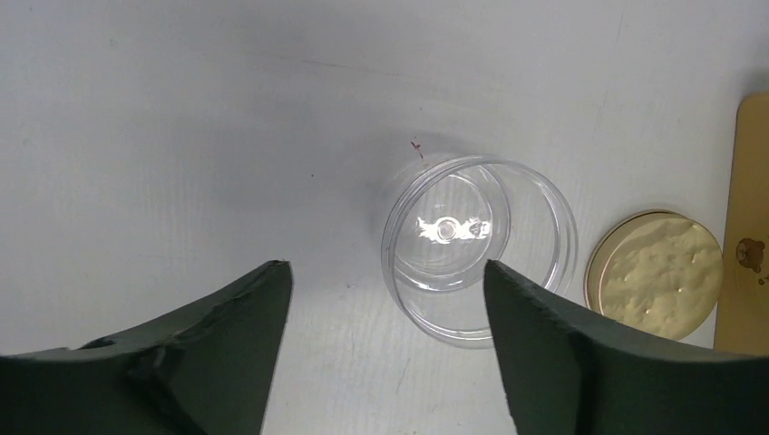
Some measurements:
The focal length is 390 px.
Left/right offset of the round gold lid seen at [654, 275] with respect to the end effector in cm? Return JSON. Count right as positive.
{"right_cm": 15.6}
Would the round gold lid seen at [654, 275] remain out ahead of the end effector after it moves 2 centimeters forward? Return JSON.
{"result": true}
